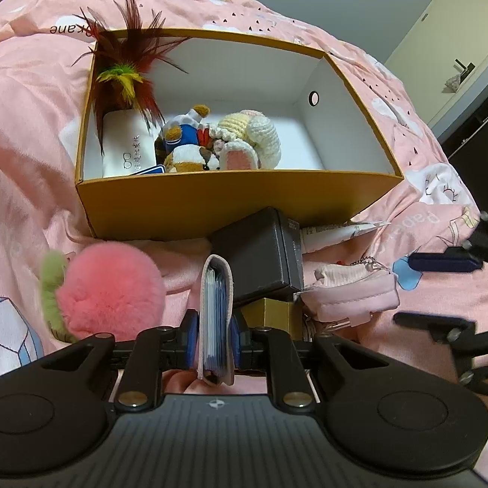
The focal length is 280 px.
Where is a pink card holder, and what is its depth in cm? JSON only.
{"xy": [217, 300], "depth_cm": 14.5}
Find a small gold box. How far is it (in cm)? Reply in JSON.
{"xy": [275, 312], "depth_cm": 21.5}
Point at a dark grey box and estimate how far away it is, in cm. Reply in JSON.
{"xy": [260, 255], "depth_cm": 22.7}
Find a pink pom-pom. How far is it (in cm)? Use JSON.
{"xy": [110, 293], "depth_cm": 17.3}
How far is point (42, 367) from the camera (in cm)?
6.4
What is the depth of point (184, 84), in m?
0.321
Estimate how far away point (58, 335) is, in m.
0.170
